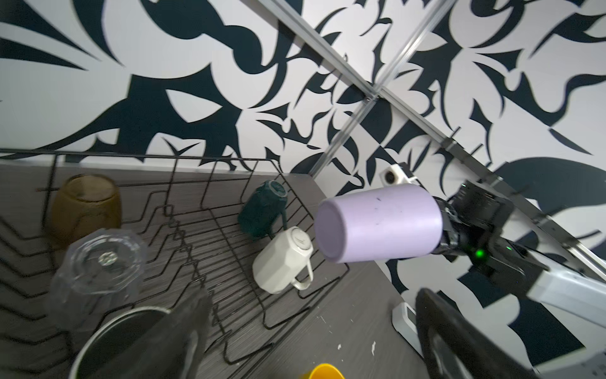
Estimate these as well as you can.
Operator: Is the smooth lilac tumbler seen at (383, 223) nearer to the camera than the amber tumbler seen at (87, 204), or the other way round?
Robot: The smooth lilac tumbler
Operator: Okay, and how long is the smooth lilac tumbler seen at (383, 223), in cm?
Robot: 14.4 cm
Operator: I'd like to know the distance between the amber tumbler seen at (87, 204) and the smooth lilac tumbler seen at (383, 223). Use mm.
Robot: 350 mm
